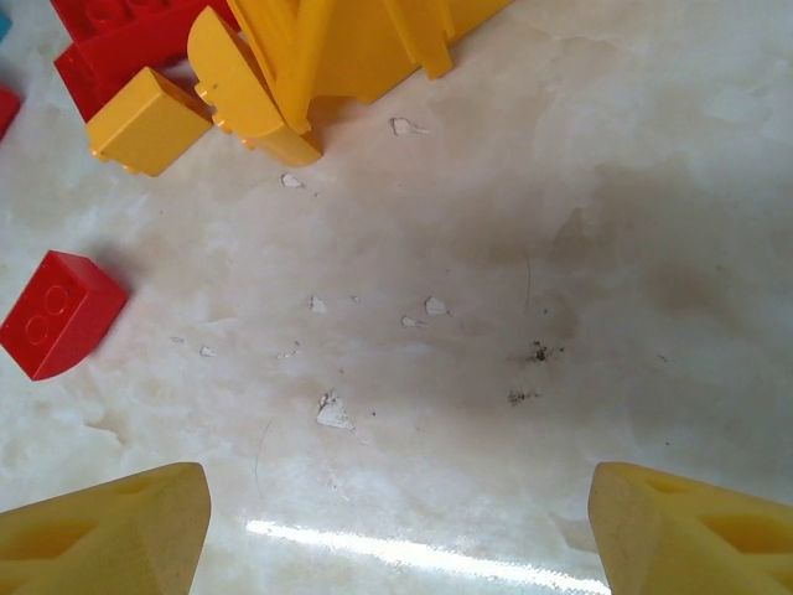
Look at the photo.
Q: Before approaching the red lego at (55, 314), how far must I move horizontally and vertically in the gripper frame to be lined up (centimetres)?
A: Left by 14.7cm, down by 2.2cm.
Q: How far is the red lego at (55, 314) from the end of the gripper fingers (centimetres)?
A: 18.9cm.
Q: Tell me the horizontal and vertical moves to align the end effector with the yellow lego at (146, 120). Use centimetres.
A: Left by 10.1cm, up by 5.4cm.
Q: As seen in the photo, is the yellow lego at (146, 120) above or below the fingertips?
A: Above.
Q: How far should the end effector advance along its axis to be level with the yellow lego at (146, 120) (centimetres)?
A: 14.0cm.
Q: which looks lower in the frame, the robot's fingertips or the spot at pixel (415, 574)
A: The spot at pixel (415, 574).
